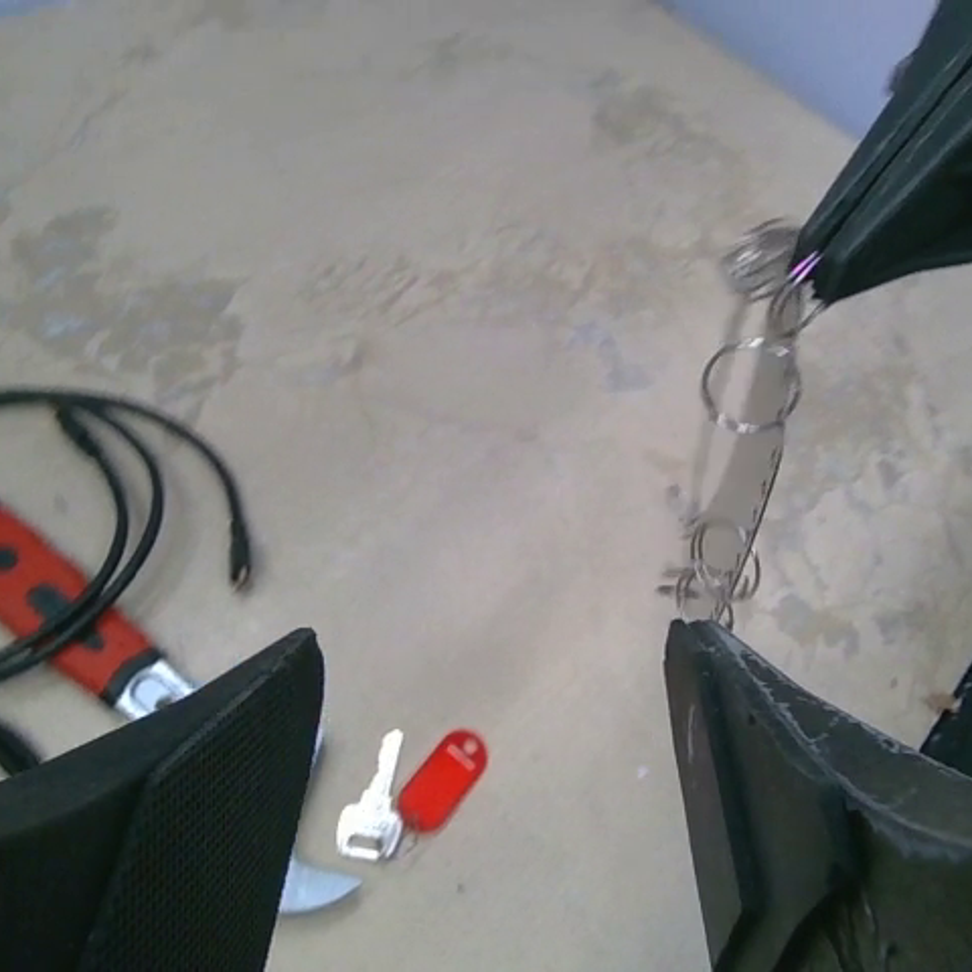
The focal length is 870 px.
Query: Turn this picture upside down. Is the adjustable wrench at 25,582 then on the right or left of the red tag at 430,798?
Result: Right.
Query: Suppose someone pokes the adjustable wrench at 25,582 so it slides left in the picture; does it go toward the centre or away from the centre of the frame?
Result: Away from the centre.
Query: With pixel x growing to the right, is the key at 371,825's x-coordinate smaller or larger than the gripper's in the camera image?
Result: Smaller.
